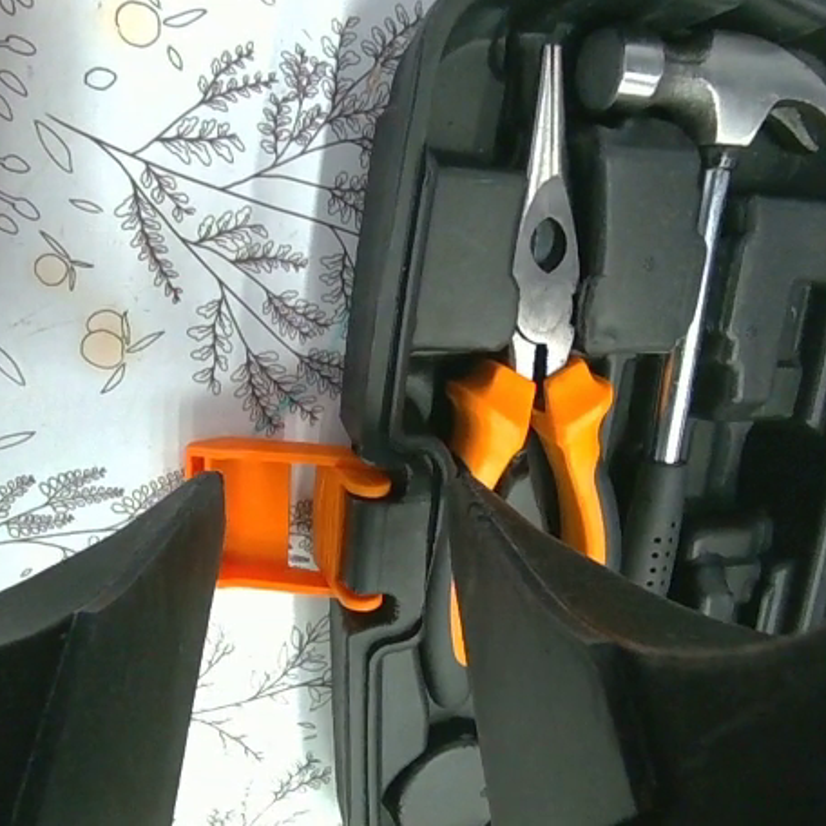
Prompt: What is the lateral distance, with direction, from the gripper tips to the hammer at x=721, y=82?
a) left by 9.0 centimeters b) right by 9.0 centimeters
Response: b

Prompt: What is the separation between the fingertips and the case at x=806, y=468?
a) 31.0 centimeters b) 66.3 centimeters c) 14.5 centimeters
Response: c

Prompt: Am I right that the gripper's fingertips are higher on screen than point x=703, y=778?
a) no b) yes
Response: b

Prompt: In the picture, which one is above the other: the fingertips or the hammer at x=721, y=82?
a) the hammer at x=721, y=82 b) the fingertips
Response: a

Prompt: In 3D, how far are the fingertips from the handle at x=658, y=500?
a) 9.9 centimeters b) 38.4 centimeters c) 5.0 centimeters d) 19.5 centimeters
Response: a

